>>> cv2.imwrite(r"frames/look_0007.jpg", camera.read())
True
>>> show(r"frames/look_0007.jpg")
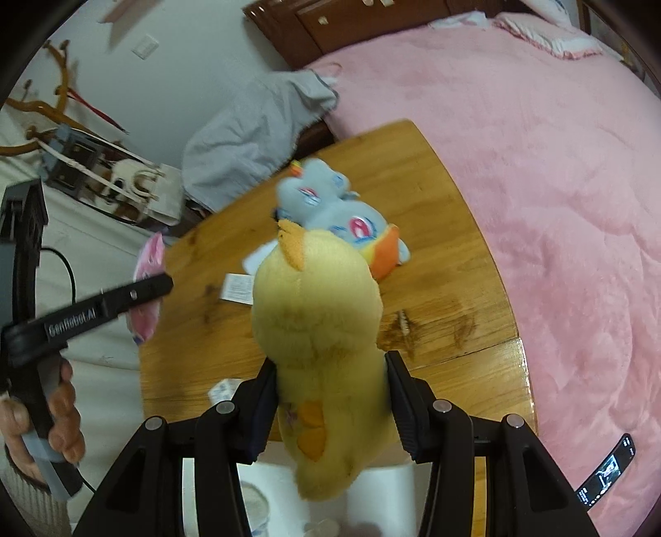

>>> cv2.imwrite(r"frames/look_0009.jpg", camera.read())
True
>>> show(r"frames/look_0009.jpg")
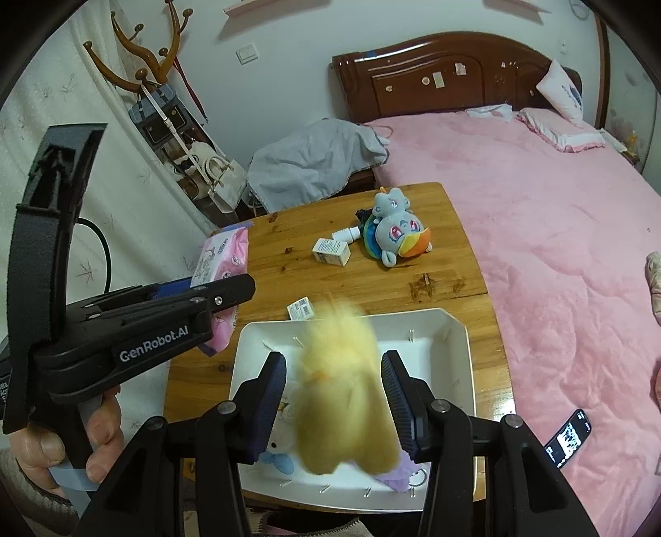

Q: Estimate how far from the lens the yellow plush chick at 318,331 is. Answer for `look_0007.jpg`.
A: Estimated at 8.4 cm.
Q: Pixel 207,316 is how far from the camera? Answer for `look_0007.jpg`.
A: Depth: 35.1 cm.
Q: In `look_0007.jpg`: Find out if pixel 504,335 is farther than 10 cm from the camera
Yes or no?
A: Yes
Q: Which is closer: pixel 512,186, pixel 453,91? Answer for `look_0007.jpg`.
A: That's pixel 512,186.
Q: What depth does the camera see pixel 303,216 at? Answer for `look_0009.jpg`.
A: It's about 59.6 cm away.
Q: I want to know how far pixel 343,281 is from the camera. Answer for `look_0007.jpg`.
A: Estimated at 8.8 cm.
